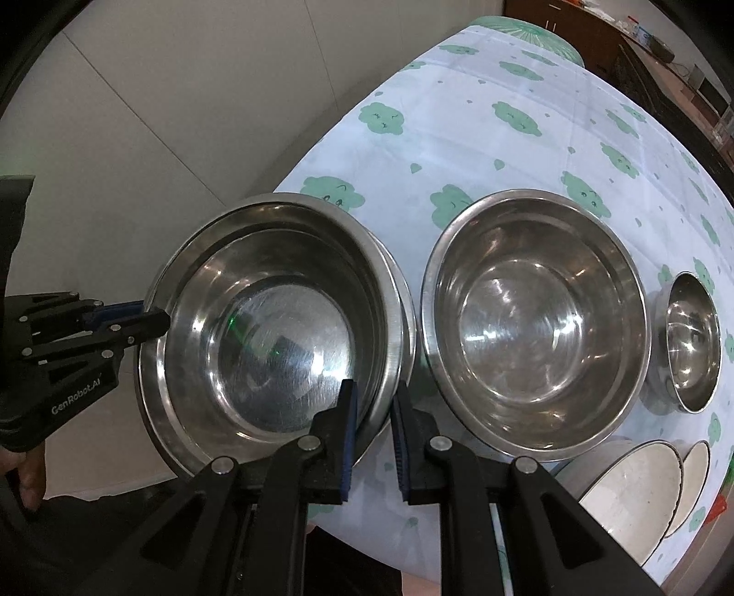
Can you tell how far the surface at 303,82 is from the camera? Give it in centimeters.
The z-distance from the camera to the surface at 303,82 is 44.4 cm.

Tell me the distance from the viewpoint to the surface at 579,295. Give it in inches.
From the lens, the surface at 579,295 is about 7.3 in away.

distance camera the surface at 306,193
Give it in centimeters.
The surface at 306,193 is at a depth of 25.1 cm.

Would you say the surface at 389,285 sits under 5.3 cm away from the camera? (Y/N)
N

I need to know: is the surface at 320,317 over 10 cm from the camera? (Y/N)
Y

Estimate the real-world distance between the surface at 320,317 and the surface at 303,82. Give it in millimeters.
The distance separating the surface at 320,317 and the surface at 303,82 is roughly 582 mm.

